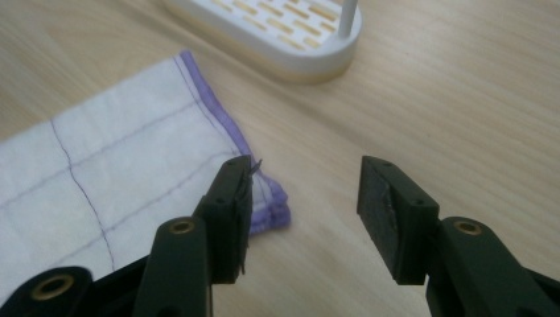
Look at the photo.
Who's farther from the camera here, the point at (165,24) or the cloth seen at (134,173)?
the point at (165,24)
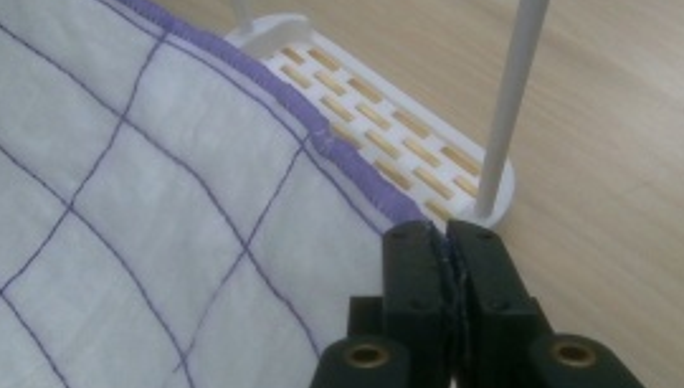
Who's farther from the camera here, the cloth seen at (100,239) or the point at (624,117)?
the point at (624,117)
